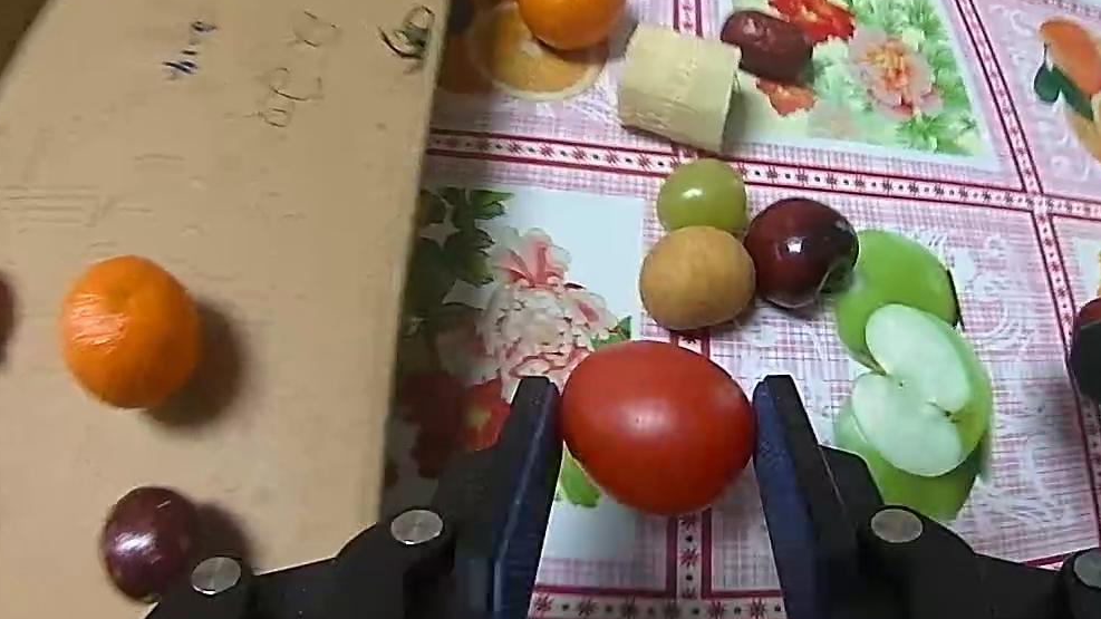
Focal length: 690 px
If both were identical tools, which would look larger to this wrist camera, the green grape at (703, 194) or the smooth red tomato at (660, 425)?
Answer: the smooth red tomato
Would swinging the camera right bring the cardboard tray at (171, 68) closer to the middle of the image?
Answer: no
